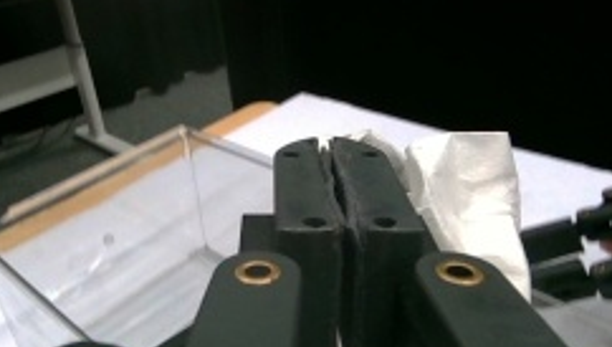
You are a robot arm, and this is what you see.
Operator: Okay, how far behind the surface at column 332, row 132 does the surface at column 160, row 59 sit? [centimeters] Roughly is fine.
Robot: 174 centimeters.
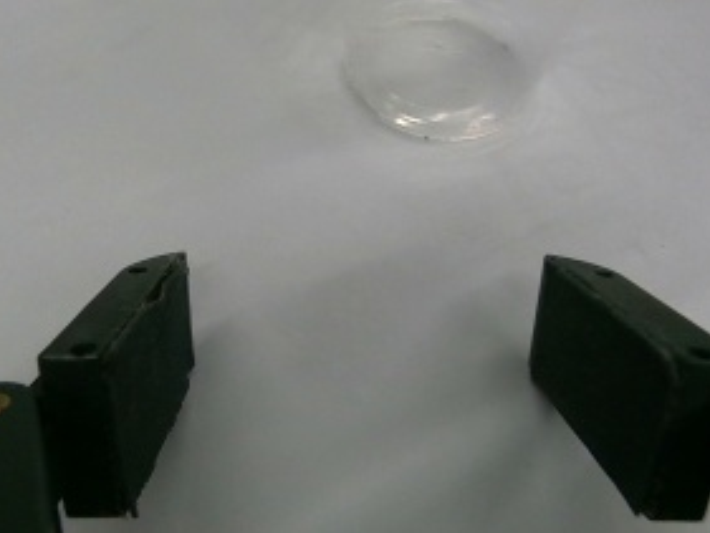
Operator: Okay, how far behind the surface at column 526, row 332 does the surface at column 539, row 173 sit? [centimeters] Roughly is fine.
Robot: 2 centimeters.
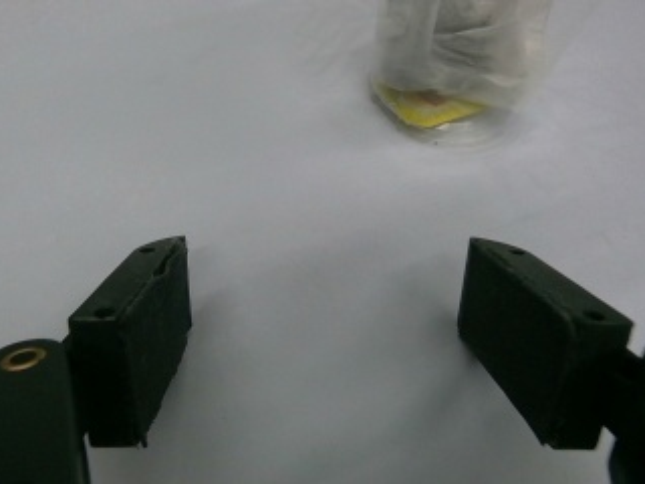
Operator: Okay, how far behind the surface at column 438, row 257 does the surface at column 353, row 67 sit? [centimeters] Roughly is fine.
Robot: 4 centimeters.
